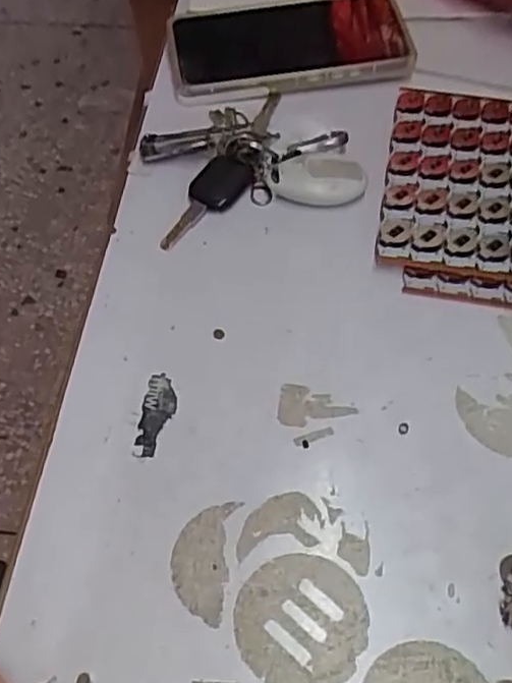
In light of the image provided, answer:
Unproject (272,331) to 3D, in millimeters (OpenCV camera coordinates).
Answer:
(9, -5, 347)

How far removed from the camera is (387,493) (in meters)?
0.292

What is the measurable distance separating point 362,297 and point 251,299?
60 mm

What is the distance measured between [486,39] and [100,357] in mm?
351

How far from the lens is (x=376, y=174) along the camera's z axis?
0.392 meters

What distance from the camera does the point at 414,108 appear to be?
16.72 inches

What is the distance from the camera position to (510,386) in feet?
1.069

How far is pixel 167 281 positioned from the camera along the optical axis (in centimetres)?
37.2

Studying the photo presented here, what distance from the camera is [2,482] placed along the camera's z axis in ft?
3.628

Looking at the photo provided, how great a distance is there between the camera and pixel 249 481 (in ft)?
0.974

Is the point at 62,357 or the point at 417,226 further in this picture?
the point at 62,357

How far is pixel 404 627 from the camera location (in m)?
0.261

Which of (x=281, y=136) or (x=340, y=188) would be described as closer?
(x=340, y=188)

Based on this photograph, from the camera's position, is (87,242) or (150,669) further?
(87,242)

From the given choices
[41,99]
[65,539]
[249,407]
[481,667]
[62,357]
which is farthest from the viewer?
[41,99]

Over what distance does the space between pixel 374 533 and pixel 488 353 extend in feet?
0.382

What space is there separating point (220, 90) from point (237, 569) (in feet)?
1.019

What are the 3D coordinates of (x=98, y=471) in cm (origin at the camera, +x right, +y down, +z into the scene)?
(-7.3, 6.0, 30.1)

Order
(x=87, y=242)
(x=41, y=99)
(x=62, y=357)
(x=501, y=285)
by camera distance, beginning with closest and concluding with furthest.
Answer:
(x=501, y=285), (x=62, y=357), (x=87, y=242), (x=41, y=99)

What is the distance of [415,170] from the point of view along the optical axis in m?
0.395

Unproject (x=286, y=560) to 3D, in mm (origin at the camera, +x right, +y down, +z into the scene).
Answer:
(13, 94, 277)

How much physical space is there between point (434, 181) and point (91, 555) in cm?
27.9

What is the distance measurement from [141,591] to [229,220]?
0.713ft
